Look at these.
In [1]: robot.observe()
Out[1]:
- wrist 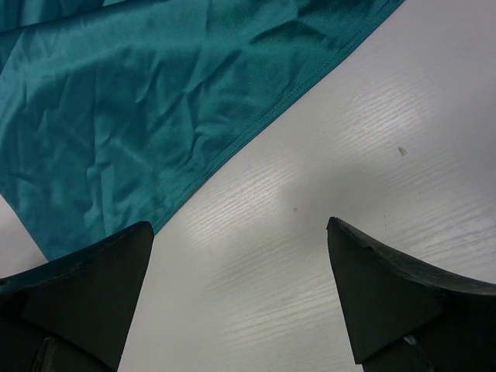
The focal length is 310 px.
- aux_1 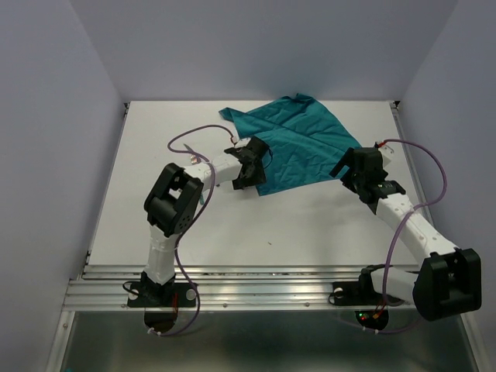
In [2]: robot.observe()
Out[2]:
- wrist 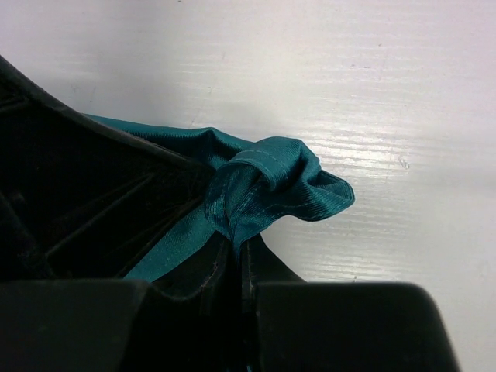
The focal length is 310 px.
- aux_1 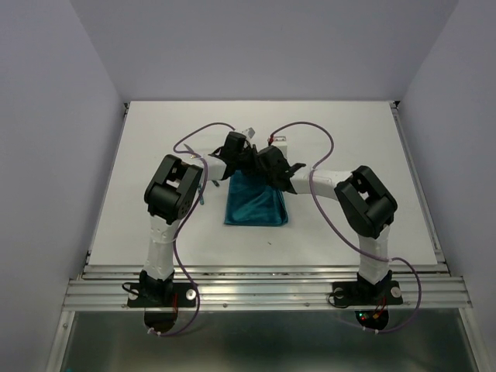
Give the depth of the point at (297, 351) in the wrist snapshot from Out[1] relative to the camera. 0.259 metres
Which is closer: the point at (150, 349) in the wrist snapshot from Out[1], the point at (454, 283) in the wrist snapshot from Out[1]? the point at (454, 283) in the wrist snapshot from Out[1]
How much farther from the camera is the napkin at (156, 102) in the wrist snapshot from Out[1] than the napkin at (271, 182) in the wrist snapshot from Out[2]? 0.184 metres
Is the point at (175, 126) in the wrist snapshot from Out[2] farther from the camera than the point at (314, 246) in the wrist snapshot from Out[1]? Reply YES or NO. NO
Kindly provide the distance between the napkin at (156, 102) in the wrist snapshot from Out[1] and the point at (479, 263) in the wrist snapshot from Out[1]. 0.296 metres
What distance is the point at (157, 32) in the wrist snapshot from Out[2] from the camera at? 0.153 metres
